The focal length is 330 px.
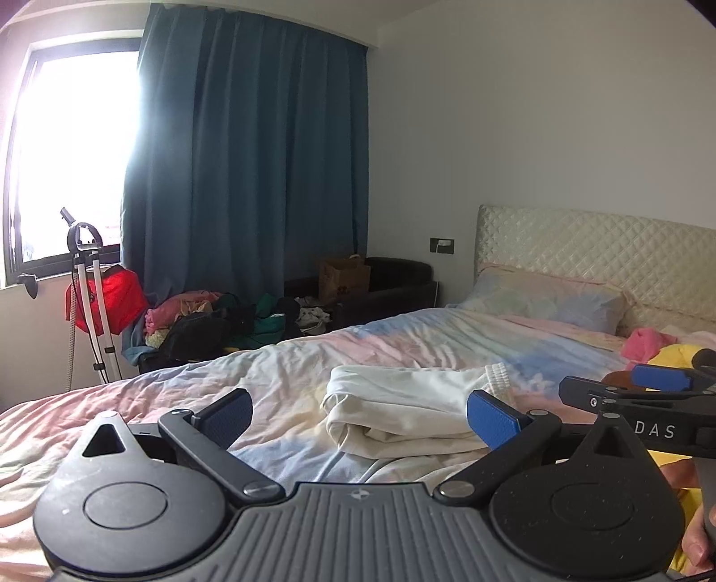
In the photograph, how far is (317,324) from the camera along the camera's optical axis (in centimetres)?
166.2

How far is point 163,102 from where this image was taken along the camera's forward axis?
129.8 cm

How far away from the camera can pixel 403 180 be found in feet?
6.55

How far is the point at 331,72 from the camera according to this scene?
188.0 centimetres

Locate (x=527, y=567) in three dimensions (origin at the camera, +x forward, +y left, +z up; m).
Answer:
(0.037, -0.027, -0.041)

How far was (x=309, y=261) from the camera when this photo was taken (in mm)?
2116

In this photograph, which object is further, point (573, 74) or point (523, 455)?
point (573, 74)

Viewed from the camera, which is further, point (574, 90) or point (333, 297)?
point (333, 297)

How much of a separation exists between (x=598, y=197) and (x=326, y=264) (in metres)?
1.55

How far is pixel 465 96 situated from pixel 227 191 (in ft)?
4.70

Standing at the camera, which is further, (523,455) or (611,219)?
(611,219)

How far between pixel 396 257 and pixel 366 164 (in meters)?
0.72

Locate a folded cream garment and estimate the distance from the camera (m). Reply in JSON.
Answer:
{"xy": [407, 417], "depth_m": 0.515}

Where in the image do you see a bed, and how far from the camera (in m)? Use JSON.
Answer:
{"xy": [179, 394], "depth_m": 0.670}

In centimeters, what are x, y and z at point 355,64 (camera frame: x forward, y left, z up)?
(196.9, 3.7, 182.6)

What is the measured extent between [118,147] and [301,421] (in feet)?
6.04

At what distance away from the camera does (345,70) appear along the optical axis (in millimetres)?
1936

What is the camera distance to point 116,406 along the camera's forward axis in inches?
22.69

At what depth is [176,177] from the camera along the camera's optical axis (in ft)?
4.82
